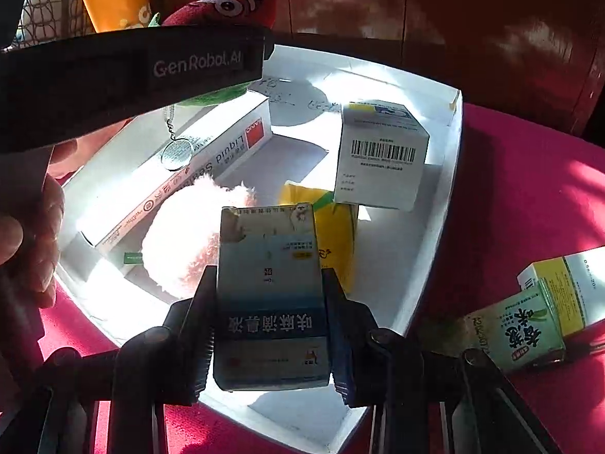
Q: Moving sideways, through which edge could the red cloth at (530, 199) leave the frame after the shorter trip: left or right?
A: Right.
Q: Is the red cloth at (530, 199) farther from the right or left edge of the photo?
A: Left.
